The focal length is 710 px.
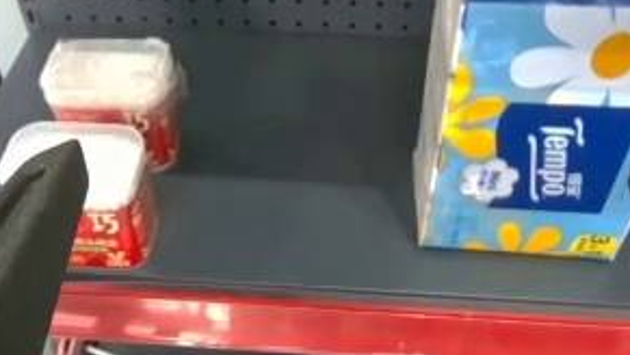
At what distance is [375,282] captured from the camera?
48.2 cm

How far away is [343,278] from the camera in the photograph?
1.591ft

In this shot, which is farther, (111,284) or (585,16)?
(111,284)

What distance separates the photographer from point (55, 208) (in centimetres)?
11.4

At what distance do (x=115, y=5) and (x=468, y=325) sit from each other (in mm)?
448

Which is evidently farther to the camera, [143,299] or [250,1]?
[250,1]

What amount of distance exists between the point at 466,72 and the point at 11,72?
444 mm

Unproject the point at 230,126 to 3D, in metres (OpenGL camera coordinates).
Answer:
(-0.070, 0.042, -0.592)

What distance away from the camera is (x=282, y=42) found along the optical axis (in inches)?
26.56

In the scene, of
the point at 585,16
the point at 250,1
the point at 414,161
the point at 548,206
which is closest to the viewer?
the point at 585,16

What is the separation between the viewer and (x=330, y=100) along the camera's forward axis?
24.25 inches

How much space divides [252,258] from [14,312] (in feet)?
1.32

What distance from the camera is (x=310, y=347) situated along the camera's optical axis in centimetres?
48.5

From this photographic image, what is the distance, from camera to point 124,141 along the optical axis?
1.509ft

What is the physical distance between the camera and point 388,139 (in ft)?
1.91

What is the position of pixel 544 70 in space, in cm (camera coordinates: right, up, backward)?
(12.2, 5.7, -37.8)

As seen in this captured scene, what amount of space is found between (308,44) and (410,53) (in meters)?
0.10

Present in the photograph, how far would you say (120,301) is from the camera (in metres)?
0.48

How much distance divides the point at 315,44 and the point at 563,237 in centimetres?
30.6

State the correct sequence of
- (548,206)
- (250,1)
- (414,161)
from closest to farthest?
(548,206)
(414,161)
(250,1)

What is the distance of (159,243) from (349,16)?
30.2cm

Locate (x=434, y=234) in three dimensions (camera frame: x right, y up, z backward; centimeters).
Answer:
(8.2, -3.9, -48.5)

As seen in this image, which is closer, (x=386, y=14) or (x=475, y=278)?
(x=475, y=278)
